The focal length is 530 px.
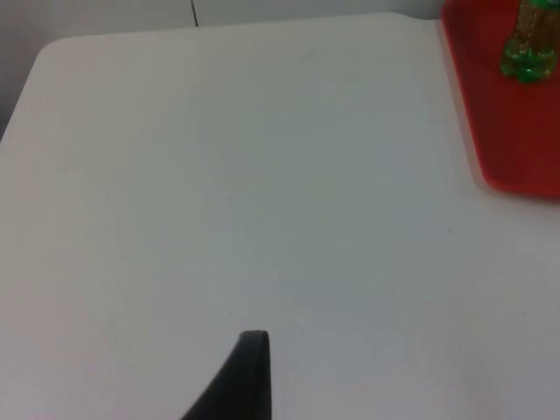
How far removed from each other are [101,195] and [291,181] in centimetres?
19.2

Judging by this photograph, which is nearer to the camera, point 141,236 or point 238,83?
point 141,236

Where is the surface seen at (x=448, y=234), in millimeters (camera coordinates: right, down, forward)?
(150, 13, 490)

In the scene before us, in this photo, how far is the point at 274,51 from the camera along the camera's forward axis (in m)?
0.69

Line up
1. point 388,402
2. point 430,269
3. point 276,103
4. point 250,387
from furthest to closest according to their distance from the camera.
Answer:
point 276,103 → point 430,269 → point 388,402 → point 250,387

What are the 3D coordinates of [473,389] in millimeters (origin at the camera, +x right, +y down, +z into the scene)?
(139, 125, 397)

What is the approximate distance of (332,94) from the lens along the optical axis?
2.067 feet

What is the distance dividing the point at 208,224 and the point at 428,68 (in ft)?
1.11

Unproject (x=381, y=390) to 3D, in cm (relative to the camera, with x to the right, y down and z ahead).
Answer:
(7.2, 12.7, 40.0)

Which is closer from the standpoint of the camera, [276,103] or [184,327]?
[184,327]

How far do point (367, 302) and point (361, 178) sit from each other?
143mm

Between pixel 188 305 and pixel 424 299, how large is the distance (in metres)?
0.20

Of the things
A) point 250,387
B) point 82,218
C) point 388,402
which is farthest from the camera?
point 82,218

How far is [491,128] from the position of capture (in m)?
0.58

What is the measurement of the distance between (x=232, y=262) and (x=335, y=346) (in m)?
0.12

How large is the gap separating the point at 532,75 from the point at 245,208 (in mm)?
364

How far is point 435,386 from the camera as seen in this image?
0.40 metres

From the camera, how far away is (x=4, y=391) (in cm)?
41.5

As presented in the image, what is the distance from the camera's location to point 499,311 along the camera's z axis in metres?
0.44

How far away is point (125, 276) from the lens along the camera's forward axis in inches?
18.84

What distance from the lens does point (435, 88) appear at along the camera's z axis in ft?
2.05

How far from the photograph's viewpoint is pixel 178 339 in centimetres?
43.5

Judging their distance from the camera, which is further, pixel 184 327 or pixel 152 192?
pixel 152 192
